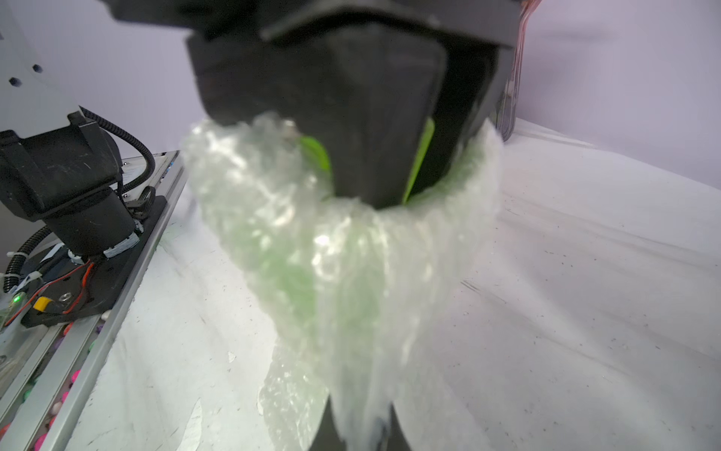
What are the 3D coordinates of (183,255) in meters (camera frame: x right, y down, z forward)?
(-0.204, 0.038, 0.298)

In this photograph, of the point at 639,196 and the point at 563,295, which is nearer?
the point at 563,295

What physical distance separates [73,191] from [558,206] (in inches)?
21.42

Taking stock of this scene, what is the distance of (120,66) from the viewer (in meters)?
0.475

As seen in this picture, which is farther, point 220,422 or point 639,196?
point 639,196

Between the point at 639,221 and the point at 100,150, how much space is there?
0.594m

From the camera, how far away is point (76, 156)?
0.238 m

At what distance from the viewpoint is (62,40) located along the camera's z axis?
1.441 feet

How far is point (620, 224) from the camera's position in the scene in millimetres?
294

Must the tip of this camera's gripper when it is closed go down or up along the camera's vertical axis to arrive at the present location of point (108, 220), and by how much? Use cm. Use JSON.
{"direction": "up", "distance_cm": 5.1}

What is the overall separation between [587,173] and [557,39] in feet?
0.989

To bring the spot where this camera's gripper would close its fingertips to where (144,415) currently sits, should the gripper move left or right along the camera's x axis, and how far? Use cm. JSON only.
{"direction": "left", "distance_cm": 14.7}

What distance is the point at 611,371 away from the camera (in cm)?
17.9

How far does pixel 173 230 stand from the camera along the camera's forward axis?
335 millimetres

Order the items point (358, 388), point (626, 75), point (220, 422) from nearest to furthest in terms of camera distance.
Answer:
1. point (358, 388)
2. point (220, 422)
3. point (626, 75)

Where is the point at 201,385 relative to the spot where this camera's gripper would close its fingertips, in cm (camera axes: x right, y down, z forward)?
(-11.5, 6.2, 9.1)

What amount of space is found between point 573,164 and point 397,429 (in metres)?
0.504

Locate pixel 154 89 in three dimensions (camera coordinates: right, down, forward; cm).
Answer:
(-40.3, -24.5, 50.5)

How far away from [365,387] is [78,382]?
265 mm

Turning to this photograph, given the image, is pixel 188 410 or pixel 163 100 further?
pixel 163 100

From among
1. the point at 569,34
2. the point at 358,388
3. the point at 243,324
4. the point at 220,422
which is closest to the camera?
the point at 358,388

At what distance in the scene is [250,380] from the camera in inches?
7.35

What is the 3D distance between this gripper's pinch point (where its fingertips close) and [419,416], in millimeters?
105

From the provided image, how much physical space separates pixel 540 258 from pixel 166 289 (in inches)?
15.22

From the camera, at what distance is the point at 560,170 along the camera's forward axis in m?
0.396

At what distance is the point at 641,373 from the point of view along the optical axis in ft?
0.579

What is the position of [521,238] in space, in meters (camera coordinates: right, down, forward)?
(0.187, 0.019, 0.285)
